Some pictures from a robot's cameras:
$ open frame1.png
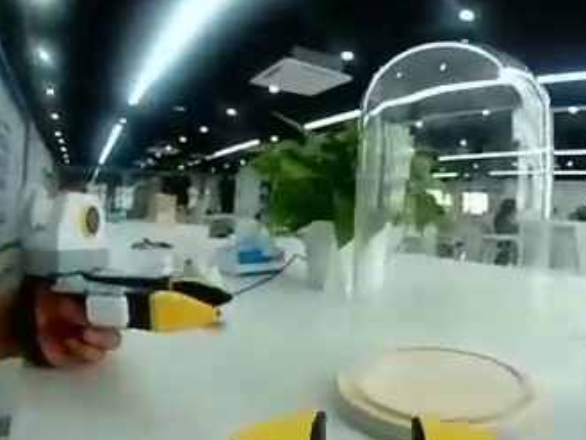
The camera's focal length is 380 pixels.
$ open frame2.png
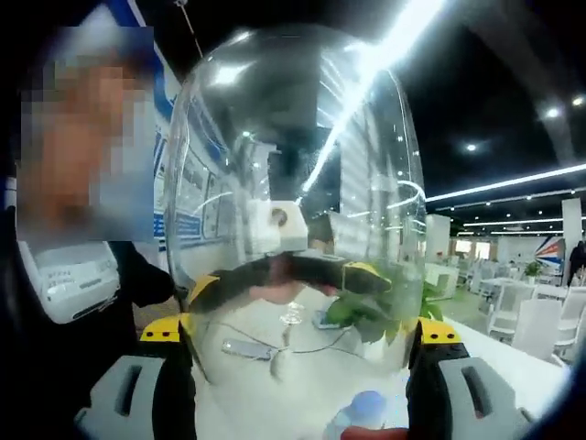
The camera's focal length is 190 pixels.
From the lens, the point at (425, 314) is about 0.406 m away.
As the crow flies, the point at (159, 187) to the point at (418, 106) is 3.139 m.
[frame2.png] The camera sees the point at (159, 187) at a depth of 1.665 m.
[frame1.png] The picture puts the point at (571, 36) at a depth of 2.463 m.
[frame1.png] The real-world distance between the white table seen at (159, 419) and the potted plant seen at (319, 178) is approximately 0.440 m.
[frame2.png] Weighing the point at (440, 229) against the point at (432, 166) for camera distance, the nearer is the point at (432, 166).
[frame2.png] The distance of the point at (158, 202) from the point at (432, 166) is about 4.212 m.
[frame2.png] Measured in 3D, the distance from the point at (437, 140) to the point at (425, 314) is 2.849 m.
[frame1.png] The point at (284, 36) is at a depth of 3.527 m.
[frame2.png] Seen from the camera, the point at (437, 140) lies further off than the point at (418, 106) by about 0.428 m.
